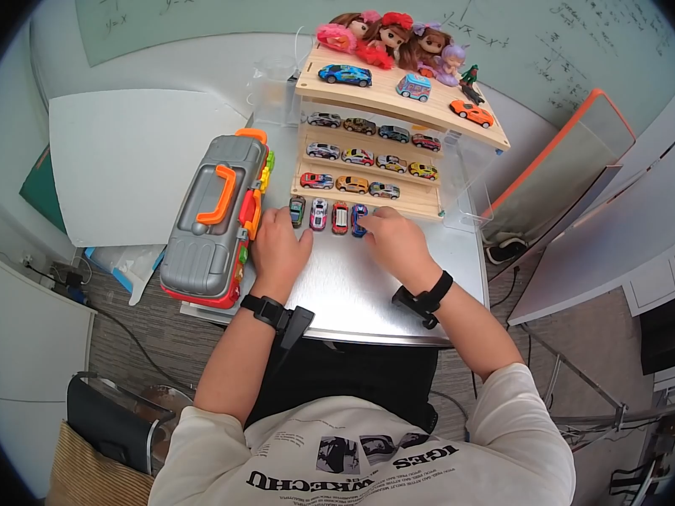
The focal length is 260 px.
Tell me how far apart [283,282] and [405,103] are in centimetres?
30.8

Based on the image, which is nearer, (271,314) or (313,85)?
(313,85)

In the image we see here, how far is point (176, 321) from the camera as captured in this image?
100.0 centimetres

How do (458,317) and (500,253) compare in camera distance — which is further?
(500,253)

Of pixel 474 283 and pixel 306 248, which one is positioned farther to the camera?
pixel 474 283

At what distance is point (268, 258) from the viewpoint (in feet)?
1.241

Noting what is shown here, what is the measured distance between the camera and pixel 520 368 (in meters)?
0.292

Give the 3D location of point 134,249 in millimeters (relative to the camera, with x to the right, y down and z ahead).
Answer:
(-1087, -18, 1070)

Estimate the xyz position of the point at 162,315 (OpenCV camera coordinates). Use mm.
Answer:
(-831, 293, 1000)

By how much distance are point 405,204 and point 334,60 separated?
324mm

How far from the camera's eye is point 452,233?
0.543 metres

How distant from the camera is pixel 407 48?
317 mm

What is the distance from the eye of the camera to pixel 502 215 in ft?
3.730

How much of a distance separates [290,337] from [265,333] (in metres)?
0.038

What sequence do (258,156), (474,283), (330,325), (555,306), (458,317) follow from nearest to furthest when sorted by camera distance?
(458,317) < (258,156) < (330,325) < (474,283) < (555,306)

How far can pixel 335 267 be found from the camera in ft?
1.505

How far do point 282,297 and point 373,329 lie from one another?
16.9 centimetres

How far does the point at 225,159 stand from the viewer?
1.147 feet

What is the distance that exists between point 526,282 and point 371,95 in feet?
5.731

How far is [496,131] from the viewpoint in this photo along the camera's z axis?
1.051ft

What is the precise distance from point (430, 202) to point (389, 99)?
298 mm

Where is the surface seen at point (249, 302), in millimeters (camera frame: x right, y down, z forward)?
(-131, 73, 365)

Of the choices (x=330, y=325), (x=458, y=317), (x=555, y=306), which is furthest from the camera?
(x=555, y=306)
